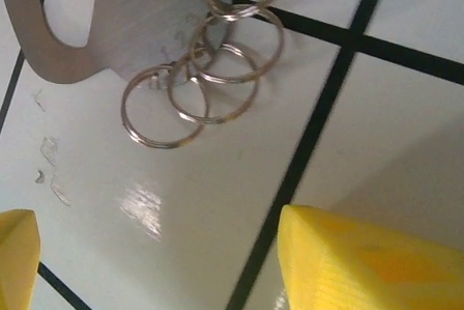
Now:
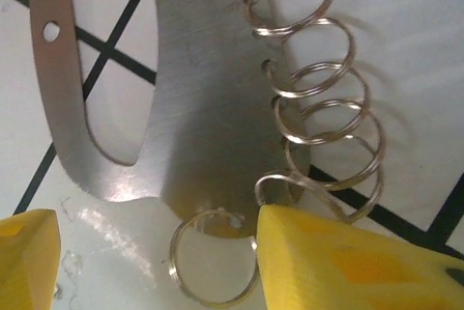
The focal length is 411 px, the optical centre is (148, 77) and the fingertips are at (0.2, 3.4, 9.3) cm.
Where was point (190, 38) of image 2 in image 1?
out of view
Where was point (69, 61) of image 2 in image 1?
out of view
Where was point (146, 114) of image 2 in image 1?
out of view
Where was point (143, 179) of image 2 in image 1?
[94, 56]
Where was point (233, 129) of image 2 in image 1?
out of view
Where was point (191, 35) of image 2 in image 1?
out of view
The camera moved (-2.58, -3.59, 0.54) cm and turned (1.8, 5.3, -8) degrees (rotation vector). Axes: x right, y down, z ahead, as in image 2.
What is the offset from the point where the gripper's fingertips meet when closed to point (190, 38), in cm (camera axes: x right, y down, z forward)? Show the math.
In image 1: out of view, so can't triangulate
Estimated depth ≈ 12.2 cm
Right of the camera = (x - centre x) × depth / focal length = (190 - 148) × 12.2 / 411 = 1.2 cm
Down from the camera = (y - centre y) × depth / focal length = (38 - 77) × 12.2 / 411 = -1.2 cm
Offset = (right, down, depth) - fingertips = (1.2, -1.2, 12.2) - (0.2, 3.4, 9.3) = (1.0, -4.6, 2.9) cm
Between the fingers? no
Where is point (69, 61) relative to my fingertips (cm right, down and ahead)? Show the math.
In image 1: out of view, so can't triangulate
Estimated depth ≈ 14.0 cm
Right of the camera = (x - centre x) × depth / focal length = (69 - 148) × 14.0 / 411 = -2.7 cm
Down from the camera = (y - centre y) × depth / focal length = (61 - 77) × 14.0 / 411 = -0.5 cm
Offset = (right, down, depth) - fingertips = (-2.7, -0.5, 14.0) - (0.2, 3.4, 9.3) = (-2.9, -3.9, 4.7) cm
Between the fingers? no
